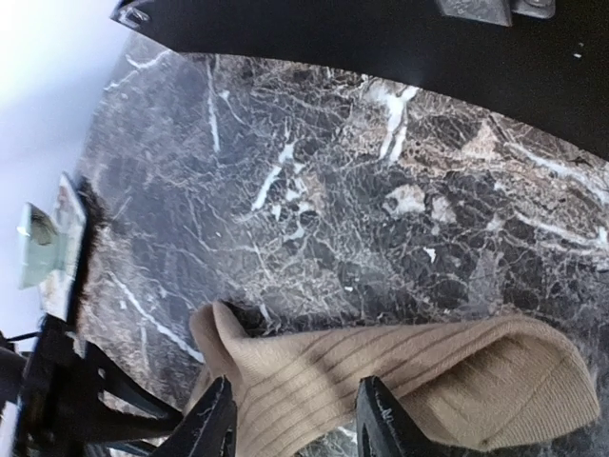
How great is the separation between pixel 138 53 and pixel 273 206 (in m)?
0.34

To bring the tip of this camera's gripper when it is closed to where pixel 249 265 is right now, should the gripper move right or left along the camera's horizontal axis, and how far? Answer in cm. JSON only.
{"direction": "left", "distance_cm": 2.3}

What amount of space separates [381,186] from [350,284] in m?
0.04

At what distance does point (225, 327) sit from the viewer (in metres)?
0.14

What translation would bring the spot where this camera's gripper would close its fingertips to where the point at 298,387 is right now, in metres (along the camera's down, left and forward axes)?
(0.008, -0.001, 0.020)

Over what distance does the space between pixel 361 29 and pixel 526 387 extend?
127 millimetres

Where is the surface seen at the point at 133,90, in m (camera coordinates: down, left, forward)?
(-0.158, 0.186, 0.320)

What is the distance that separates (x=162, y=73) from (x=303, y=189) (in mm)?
228

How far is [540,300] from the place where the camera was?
0.08m

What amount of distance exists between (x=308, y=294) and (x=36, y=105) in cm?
52.2

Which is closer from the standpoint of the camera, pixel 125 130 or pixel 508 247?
pixel 508 247

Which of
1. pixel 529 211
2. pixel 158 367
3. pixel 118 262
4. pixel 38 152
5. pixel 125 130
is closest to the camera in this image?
pixel 529 211

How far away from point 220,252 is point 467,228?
0.13 meters

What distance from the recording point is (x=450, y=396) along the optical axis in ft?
0.28

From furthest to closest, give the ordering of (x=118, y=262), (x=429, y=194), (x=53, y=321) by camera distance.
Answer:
(x=118, y=262) > (x=53, y=321) > (x=429, y=194)

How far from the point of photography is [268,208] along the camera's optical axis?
0.525 feet

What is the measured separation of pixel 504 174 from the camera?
3.79 inches

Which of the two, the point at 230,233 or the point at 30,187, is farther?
the point at 30,187

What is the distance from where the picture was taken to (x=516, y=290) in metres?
0.09

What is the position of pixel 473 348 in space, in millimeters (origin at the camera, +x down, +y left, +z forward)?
(36, -54, 85)

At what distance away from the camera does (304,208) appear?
14.7 centimetres

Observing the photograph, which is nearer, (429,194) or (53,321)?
(429,194)

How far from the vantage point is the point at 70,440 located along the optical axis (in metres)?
0.10

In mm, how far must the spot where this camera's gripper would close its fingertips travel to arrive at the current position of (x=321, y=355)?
22

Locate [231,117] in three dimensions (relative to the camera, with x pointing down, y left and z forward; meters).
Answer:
(-0.069, 0.040, 0.191)

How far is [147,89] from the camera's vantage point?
293 millimetres

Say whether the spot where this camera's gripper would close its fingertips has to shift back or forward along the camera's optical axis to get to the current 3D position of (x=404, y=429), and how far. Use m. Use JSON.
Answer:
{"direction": "back", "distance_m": 0.031}
